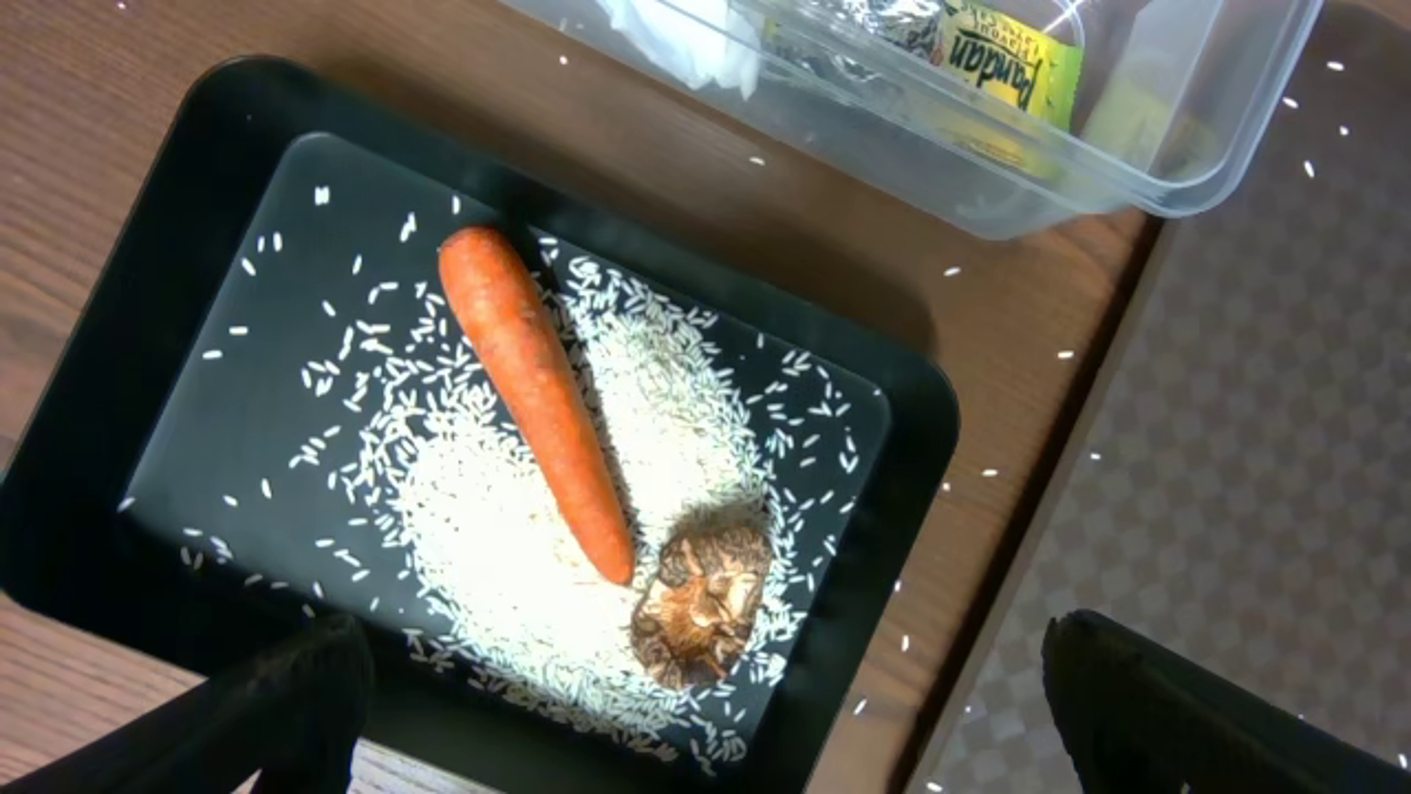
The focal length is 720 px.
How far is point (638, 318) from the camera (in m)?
0.270
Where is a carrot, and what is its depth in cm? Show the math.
Position in the image: (492, 296)
Edge pixels: (458, 232), (634, 560)
Size in the image = √((634 − 458)² + (560 − 232)²) = 372 px
Actual size ≈ 12.9 cm
Depth = focal length × actual size ÷ size in the image = 720 × 12.9 ÷ 372 = 25.0 cm
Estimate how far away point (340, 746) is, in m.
0.088
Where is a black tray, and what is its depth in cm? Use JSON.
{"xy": [91, 570], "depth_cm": 24.2}
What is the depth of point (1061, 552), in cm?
28.5
